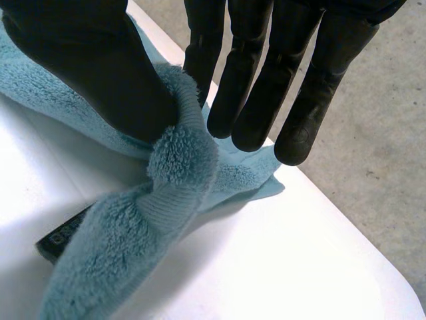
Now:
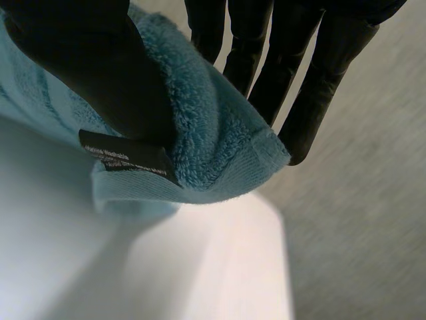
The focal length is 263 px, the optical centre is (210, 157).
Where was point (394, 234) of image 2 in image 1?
out of view
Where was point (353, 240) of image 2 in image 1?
out of view
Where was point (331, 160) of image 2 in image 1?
out of view
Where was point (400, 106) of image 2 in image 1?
out of view
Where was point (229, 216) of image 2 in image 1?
[372, 280]
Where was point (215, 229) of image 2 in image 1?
[365, 295]
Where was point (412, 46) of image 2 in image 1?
out of view
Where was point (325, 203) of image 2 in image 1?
out of view
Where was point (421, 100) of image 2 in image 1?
out of view
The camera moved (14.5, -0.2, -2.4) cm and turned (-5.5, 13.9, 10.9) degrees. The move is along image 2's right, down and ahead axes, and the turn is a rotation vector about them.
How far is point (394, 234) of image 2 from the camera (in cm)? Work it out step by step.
Same point in image 1: out of view, so can't triangulate
Estimated depth: about 66.8 cm
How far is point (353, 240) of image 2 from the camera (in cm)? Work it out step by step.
Same point in image 1: out of view, so can't triangulate
Estimated depth: about 69.7 cm
